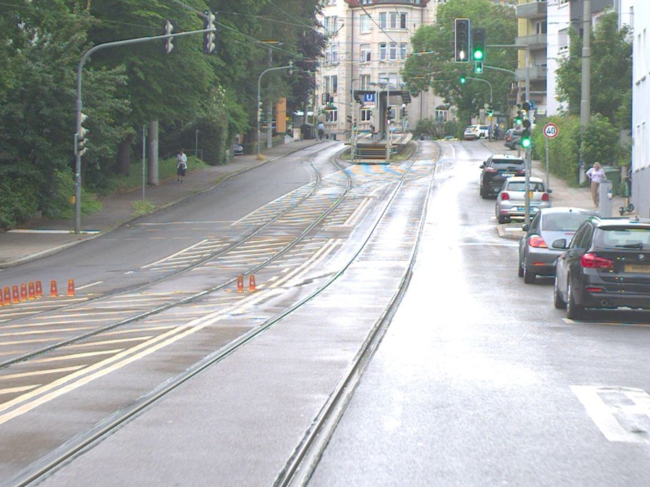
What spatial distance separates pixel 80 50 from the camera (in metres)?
63.9

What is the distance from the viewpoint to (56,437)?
42.6 feet

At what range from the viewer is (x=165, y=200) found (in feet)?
239

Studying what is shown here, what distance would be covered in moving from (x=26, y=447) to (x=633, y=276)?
1572 centimetres

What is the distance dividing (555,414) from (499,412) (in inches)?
21.9

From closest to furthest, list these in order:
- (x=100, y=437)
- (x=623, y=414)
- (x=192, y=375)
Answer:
(x=100, y=437)
(x=623, y=414)
(x=192, y=375)

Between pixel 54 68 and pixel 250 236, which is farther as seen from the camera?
pixel 54 68

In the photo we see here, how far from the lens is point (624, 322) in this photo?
86.5ft

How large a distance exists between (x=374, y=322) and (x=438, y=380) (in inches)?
313

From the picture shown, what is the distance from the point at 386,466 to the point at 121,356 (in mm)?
8133

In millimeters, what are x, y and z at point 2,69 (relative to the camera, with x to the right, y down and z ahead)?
(-8776, -4729, 55405)

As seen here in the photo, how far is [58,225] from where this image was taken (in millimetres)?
61413

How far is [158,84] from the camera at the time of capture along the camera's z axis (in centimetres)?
7769

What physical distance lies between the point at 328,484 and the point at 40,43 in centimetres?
4861

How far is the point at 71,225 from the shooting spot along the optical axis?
61.4 metres

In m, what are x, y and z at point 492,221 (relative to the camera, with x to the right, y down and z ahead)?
(5.11, -0.66, 61.56)

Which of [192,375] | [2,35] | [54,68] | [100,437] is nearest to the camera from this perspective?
[100,437]

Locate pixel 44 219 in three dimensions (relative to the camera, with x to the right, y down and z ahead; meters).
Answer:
(-8.73, -0.77, 63.38)

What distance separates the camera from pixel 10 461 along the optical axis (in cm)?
1177

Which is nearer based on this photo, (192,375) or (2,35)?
(192,375)

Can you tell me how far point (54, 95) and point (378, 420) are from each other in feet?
168

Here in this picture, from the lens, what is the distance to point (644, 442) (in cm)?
1300

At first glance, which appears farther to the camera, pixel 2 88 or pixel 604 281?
pixel 2 88
